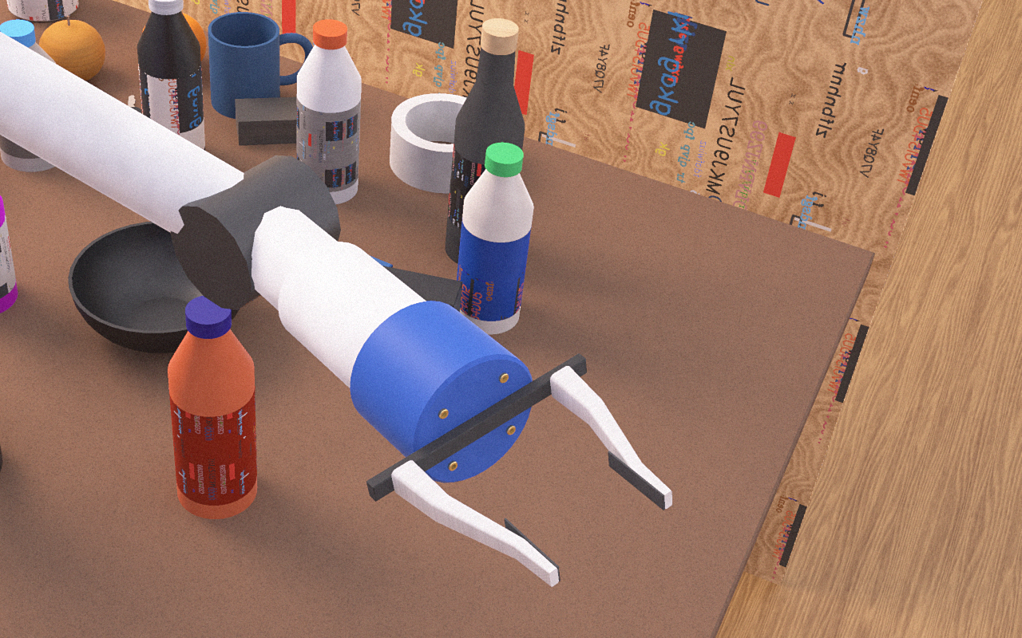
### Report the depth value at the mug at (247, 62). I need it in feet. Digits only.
4.6

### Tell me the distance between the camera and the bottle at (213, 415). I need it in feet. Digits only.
3.2

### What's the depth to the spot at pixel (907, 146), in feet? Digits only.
5.2

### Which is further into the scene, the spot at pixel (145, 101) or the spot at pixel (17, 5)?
spot at pixel (17, 5)

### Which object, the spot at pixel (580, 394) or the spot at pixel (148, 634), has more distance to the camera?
spot at pixel (148, 634)

